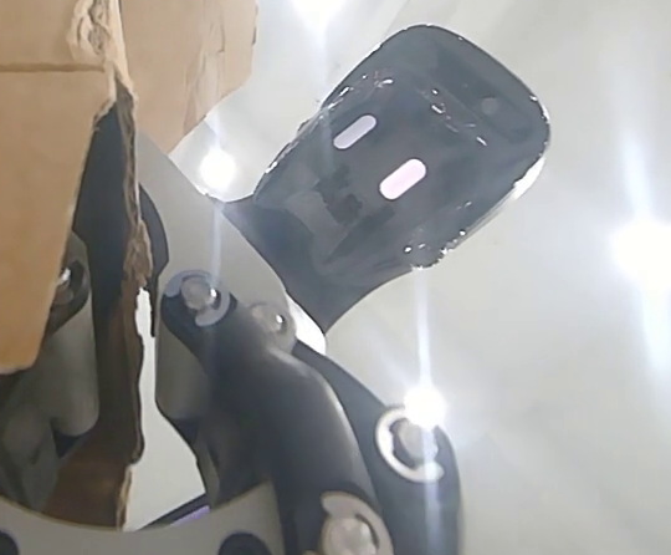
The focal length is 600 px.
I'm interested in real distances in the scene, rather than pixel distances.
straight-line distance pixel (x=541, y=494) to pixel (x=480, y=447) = 40.2 cm
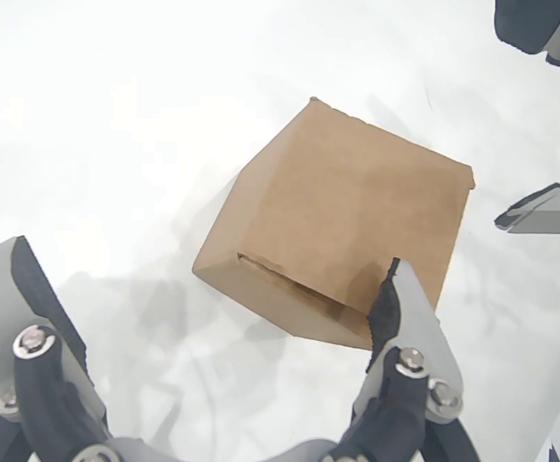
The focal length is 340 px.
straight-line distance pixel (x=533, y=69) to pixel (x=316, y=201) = 42.9 cm
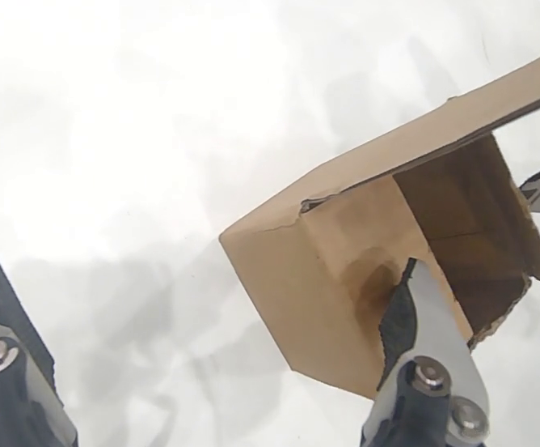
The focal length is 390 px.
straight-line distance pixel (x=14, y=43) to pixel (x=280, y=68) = 13.5 cm
